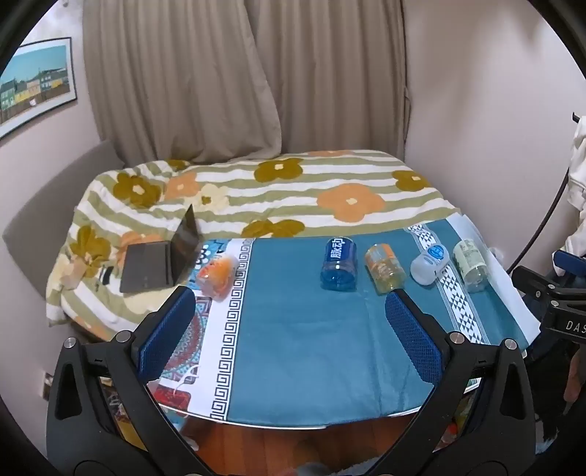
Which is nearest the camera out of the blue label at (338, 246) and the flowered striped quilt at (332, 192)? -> the blue label
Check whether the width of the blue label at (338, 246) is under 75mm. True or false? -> true
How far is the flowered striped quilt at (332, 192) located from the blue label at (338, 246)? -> approx. 626mm
